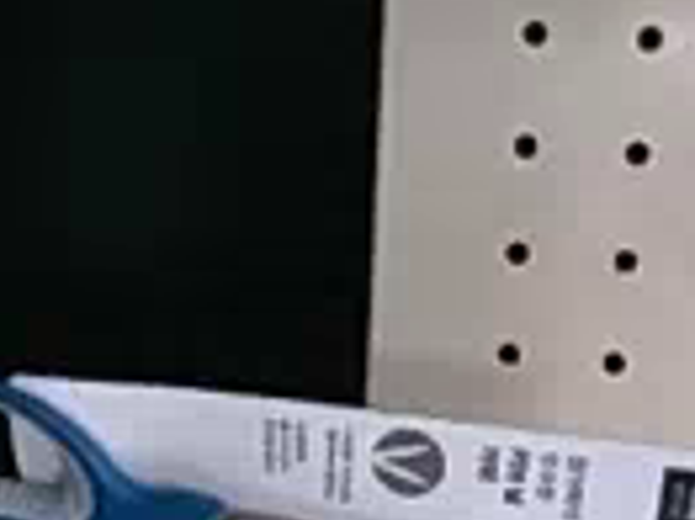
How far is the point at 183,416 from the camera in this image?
10.52 inches

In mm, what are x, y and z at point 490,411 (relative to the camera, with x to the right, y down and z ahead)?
(41, 44, 326)

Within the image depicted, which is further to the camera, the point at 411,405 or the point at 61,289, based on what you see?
the point at 61,289

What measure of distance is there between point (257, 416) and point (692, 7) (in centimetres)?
15.0

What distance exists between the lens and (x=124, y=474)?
0.27 m

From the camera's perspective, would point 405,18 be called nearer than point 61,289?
Yes

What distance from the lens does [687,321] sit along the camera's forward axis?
12.26 inches

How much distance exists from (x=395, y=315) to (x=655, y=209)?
7.6cm

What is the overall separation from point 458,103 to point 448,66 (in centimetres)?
1.0

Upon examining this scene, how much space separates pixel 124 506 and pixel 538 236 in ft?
0.43

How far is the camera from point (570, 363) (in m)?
0.32

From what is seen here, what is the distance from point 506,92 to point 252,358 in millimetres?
124

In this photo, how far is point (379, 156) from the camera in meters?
0.32

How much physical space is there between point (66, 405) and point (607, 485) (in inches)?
4.98

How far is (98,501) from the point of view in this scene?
0.27m

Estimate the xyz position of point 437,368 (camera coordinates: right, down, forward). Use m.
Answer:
(0.025, 0.031, 0.326)

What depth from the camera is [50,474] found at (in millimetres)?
278

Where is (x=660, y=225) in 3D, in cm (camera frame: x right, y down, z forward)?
(8.3, -0.9, 30.7)

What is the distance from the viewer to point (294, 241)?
35.7cm

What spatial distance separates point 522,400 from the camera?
1.063ft
